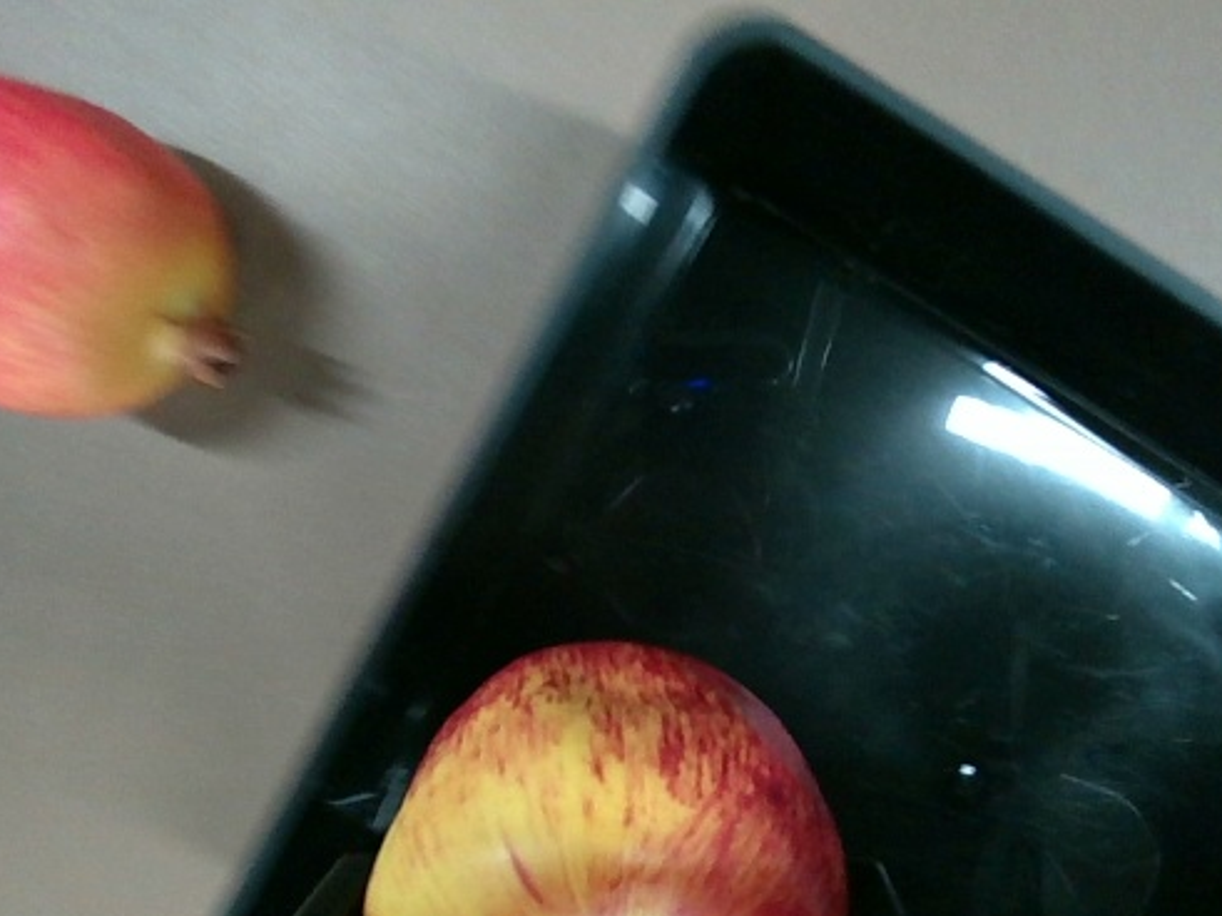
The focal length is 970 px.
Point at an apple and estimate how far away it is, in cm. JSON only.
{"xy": [608, 897], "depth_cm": 12.4}
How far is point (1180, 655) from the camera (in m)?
0.28
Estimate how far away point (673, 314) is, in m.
0.26
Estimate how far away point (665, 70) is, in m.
0.25
